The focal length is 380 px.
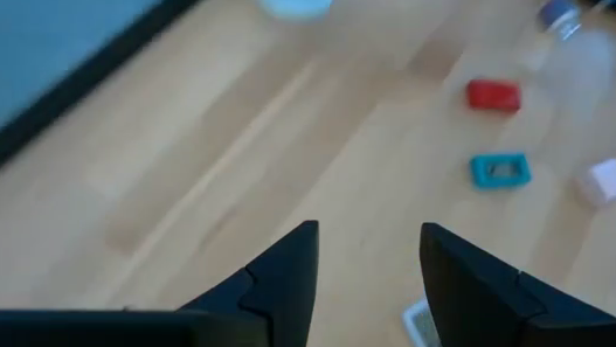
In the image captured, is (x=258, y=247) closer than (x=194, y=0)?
Yes

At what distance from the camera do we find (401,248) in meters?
0.384

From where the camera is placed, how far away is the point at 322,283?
365 mm

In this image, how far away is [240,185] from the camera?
38.8 cm

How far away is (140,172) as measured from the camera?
38.1 cm

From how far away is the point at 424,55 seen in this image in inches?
18.30

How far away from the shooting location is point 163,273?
353 millimetres

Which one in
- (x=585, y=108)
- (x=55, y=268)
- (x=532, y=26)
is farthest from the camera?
(x=532, y=26)

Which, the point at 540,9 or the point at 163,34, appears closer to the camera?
the point at 163,34

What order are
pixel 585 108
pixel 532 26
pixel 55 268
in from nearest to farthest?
pixel 55 268, pixel 585 108, pixel 532 26

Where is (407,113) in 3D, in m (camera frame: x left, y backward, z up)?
(-0.116, -0.435, 0.070)

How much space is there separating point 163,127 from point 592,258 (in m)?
0.488

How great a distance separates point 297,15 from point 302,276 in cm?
43.1

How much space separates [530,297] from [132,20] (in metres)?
0.458

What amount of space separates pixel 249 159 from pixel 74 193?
165 mm

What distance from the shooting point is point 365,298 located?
36.4 cm

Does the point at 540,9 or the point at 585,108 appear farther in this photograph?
the point at 540,9

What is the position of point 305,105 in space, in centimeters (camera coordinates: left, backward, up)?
(0.2, -42.4, 7.6)

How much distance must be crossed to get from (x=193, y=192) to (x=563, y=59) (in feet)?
1.655

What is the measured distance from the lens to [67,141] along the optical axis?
0.383 metres

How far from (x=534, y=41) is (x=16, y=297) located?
2.115ft

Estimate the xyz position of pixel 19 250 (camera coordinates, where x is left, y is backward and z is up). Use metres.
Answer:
(0.253, -0.347, -0.068)

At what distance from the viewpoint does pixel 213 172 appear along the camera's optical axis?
38.9cm
